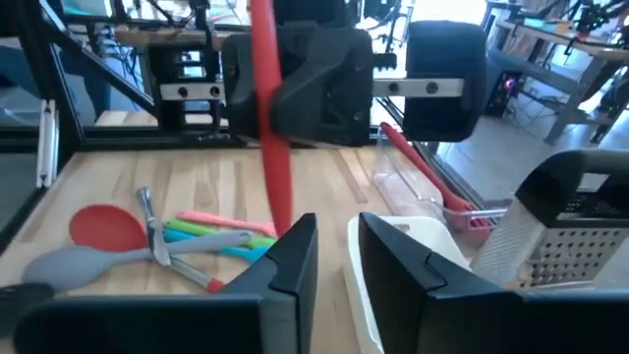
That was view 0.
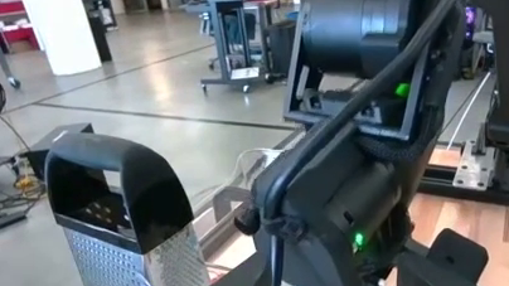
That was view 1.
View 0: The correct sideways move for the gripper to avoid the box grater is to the left.
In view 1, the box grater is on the left.
